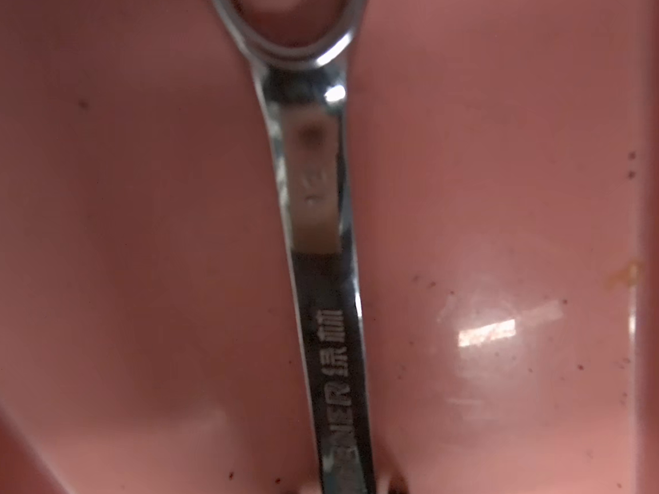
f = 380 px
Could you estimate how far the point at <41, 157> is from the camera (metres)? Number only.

0.065

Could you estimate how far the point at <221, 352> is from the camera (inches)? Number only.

2.9

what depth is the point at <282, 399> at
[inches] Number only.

3.0

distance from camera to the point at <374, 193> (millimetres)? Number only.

63

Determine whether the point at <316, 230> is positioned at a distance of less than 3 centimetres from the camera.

No

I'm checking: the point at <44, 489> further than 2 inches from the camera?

Yes

